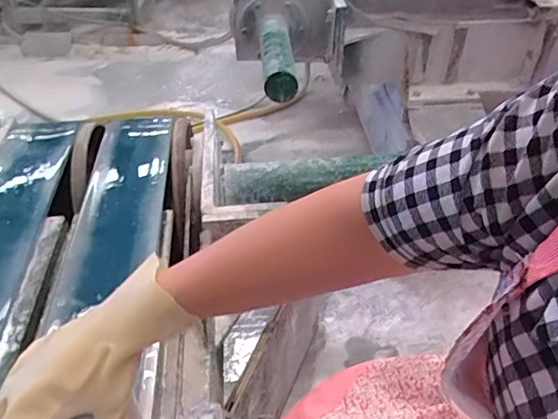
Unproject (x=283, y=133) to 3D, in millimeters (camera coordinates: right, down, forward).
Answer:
(23, -356, 2330)

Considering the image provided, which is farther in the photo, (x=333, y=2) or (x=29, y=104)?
(x=29, y=104)

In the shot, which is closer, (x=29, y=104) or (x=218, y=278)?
(x=218, y=278)

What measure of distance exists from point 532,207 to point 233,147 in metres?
2.000

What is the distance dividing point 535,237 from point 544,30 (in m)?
1.703

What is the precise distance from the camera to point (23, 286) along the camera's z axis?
621 mm

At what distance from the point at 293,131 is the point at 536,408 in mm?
2138

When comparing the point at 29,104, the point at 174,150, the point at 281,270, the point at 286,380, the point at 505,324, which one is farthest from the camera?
the point at 29,104

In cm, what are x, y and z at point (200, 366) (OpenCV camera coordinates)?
(-10.6, 21.3, 68.7)

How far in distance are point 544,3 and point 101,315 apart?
5.597 ft

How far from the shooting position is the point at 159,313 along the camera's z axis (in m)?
0.373

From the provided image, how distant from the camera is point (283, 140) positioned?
2.292 meters

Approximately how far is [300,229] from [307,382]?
1075 millimetres

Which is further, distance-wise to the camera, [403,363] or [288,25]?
[288,25]

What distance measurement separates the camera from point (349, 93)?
93.55 inches

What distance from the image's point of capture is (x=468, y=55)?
66.66 inches

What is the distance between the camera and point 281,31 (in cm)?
145.4

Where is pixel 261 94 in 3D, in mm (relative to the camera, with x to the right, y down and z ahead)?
(-90, -587, 2555)

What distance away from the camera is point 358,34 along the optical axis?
1.602 m

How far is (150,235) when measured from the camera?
2.241ft

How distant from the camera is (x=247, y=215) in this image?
2.525ft

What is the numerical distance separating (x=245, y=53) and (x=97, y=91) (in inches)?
51.79

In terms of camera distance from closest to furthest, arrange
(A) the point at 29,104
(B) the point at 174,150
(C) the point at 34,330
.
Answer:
(C) the point at 34,330 < (B) the point at 174,150 < (A) the point at 29,104
